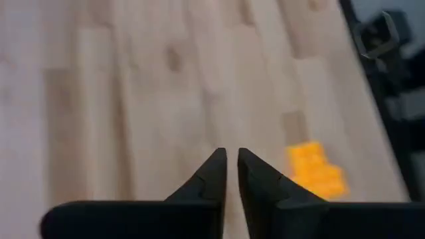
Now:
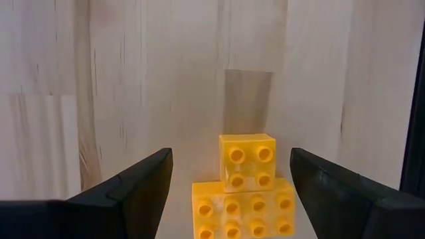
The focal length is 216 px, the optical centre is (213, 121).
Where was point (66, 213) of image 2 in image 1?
on the gripper
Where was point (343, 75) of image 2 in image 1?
[336, 105]
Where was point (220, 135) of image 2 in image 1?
[287, 148]
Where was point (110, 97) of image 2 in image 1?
[226, 140]
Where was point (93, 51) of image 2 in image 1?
[214, 118]
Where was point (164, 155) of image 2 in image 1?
on the gripper
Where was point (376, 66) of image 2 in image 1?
[350, 97]
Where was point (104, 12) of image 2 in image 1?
[216, 99]
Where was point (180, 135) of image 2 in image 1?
[266, 153]
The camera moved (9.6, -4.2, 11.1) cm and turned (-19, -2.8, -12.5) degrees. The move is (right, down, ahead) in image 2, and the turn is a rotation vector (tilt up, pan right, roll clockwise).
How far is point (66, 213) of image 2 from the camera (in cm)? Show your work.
Match in image 1: it moves with the camera, so can't triangulate
Depth by eye ≈ 3.8 cm
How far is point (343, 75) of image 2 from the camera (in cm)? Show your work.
Match in image 1: (336, 105)
Lens distortion: small
Corrected for the turn = (336, 105) rotated by (19, 2.8, 12.5) degrees = (368, 59)
Disparity in x = 368 − 343 = 25 px
Pixels from centre = 368 − 213 = 155 px
Depth = (focal length × move right − pixels from centre × move ahead) / disparity = (216 × 9.6 − 155 × 11.1) / 25 = (2073.6 − 1720.5) / 25 = 353.1 / 25 = 14.1 cm
